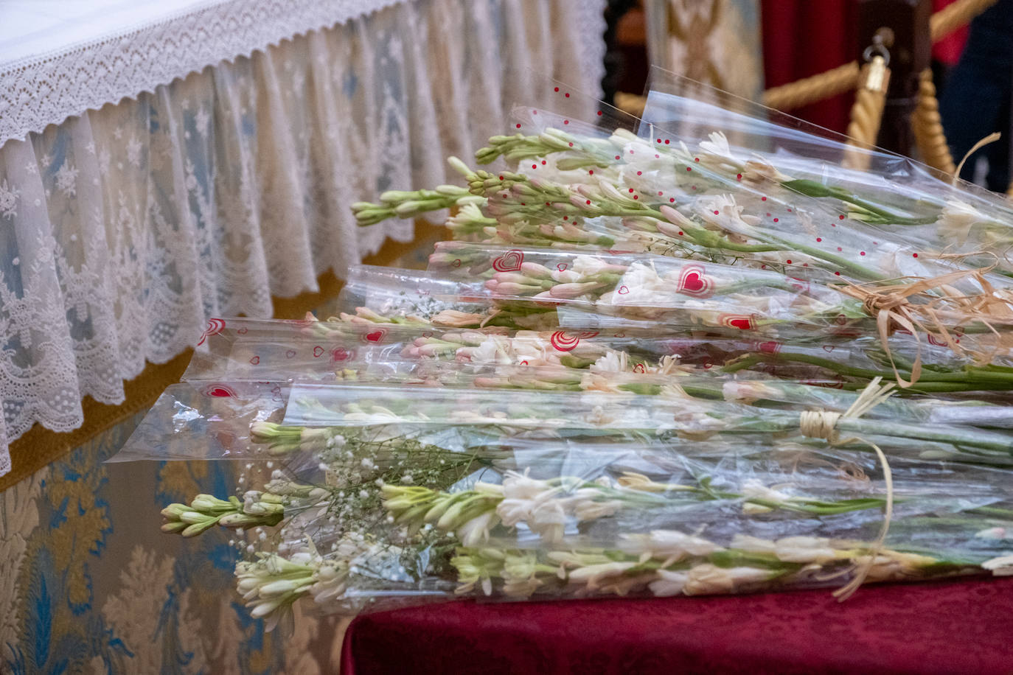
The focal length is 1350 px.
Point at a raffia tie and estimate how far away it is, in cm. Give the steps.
Pixel: (833, 436)
Edges: (851, 404), (861, 584)
Apparent size = sqrt((861 - 851)^2 + (584 - 404)^2) = 180 px
Physical size: about 15.5 cm
Depth = focal length * physical size / apparent size = 1350 * 15.5 / 180 = 116.2 cm
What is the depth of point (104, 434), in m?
2.19
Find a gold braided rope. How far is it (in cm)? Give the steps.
Pixel: (866, 114)
Edges: (854, 168), (879, 57)
Apparent size = sqrt((879 - 854)^2 + (168 - 57)^2) = 114 px
Physical size: about 17.4 cm
Depth = focal length * physical size / apparent size = 1350 * 17.4 / 114 = 206.1 cm
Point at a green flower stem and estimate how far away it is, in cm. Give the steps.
Pixel: (854, 200)
Edges: (781, 182), (935, 221)
Apparent size = sqrt((935 - 781)^2 + (221 - 182)^2) = 159 px
Physical size: about 16.1 cm
Depth = focal length * physical size / apparent size = 1350 * 16.1 / 159 = 136.7 cm
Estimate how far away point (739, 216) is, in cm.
135.0
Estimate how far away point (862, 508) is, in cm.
113.9
